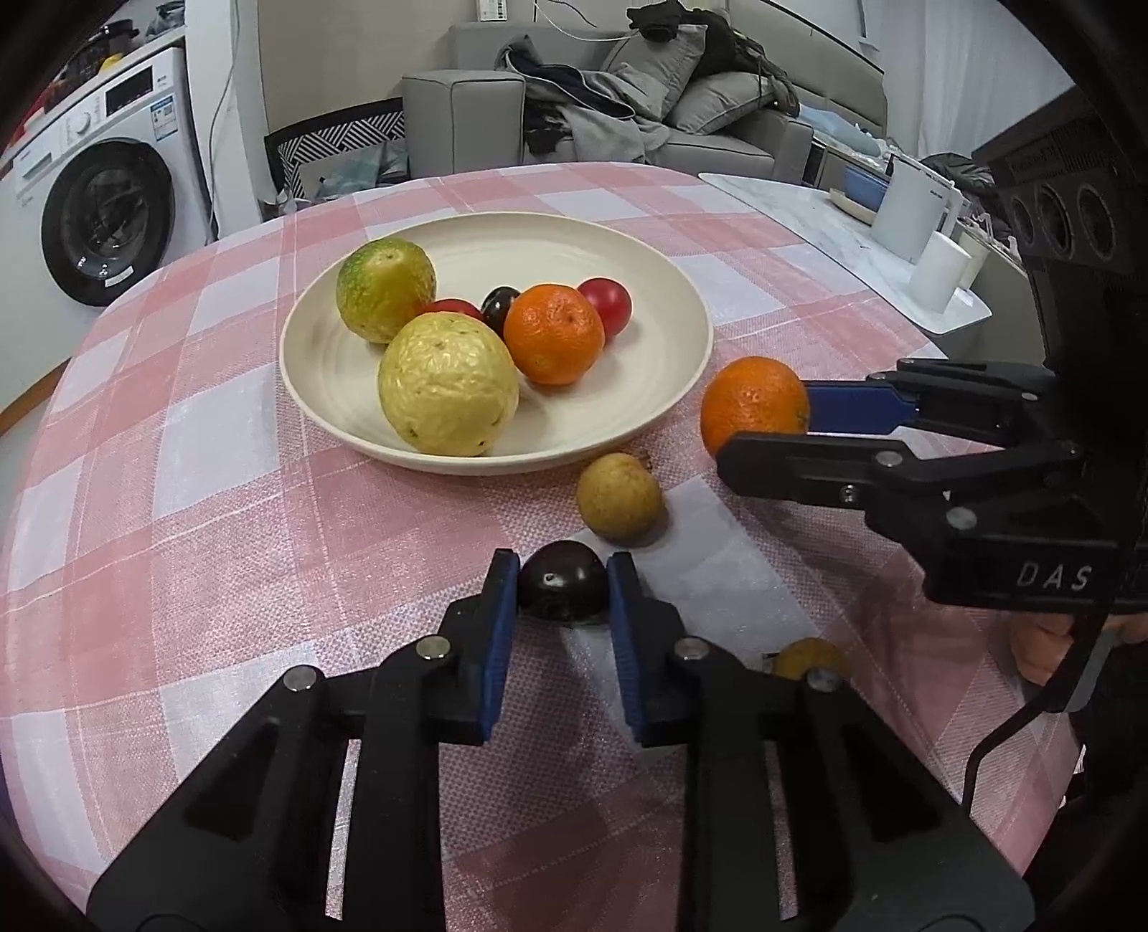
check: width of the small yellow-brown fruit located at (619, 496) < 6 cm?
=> yep
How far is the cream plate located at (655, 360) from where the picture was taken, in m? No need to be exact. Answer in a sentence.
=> The cream plate located at (655, 360) appears at a camera distance of 0.20 m.
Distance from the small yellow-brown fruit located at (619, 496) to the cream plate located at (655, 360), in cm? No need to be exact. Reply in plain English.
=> Straight-line distance, the cream plate located at (655, 360) to the small yellow-brown fruit located at (619, 496): 9 cm.
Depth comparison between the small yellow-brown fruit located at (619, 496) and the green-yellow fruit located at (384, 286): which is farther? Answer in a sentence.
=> Seen from the camera, of the small yellow-brown fruit located at (619, 496) and the green-yellow fruit located at (384, 286) the further one is the green-yellow fruit.
